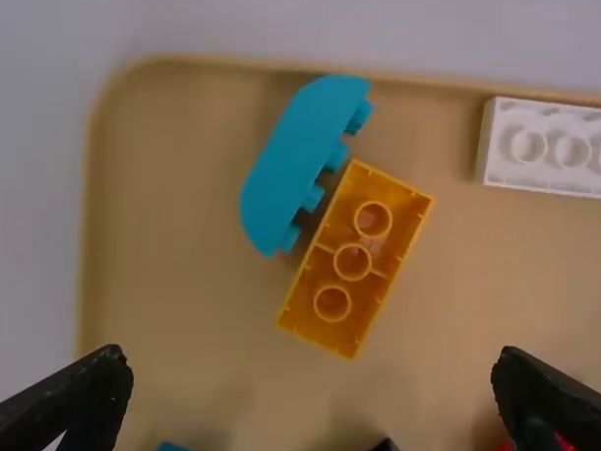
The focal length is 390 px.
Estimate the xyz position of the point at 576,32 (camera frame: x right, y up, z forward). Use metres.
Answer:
(0.107, 0.075, 0.146)

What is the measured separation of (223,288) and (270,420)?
0.203 feet

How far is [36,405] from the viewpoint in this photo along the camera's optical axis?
65mm

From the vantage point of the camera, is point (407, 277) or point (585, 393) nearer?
point (585, 393)

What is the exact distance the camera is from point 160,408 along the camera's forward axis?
0.547 ft

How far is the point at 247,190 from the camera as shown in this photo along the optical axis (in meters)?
0.12

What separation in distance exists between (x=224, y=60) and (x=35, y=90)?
7.9 centimetres

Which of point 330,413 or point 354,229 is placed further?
point 330,413

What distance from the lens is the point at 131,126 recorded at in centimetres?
15.5

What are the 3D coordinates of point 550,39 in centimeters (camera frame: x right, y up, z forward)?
(9.7, 7.2, 14.6)

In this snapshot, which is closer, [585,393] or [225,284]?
[585,393]

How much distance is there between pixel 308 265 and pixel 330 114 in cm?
5.2

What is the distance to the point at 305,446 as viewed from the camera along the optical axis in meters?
0.17

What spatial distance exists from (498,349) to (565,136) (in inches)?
3.47

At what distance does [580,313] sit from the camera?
15.6 centimetres

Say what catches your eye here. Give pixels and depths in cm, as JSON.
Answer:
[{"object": "upturned orange-yellow rectangular brick", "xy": [353, 263], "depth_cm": 13.7}, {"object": "shallow tan tray", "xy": [182, 244], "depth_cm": 15.9}, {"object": "curved turquoise plastic block", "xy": [294, 165], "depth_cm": 12.4}]

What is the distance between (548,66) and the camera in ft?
0.48

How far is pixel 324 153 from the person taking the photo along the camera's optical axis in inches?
4.85
